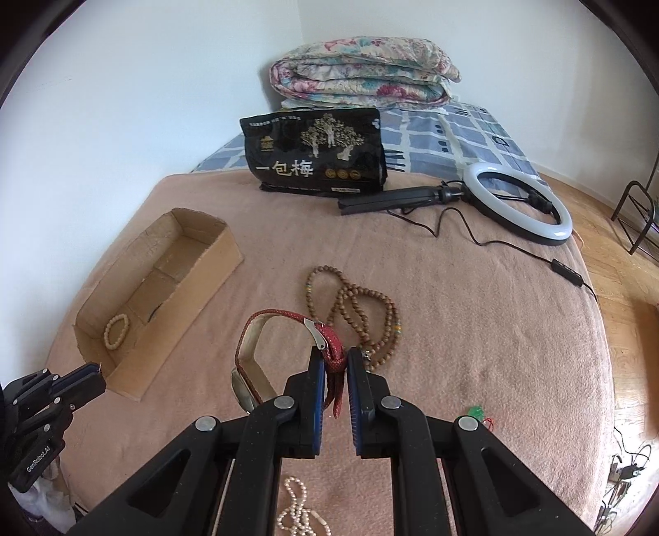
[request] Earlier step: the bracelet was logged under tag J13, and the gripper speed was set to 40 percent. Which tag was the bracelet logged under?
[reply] Tag J13
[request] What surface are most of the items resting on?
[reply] A bed with a pinkish-beige cover
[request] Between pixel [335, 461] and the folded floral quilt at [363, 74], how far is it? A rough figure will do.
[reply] about 110 cm
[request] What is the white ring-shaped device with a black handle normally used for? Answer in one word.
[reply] Lighting
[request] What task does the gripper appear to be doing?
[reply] It seems to be picking up a watch with a red strap, perhaps to put it in the cardboard box.
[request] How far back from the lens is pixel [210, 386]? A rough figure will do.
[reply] about 24 cm
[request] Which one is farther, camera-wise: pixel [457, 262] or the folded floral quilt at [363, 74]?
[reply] the folded floral quilt at [363, 74]
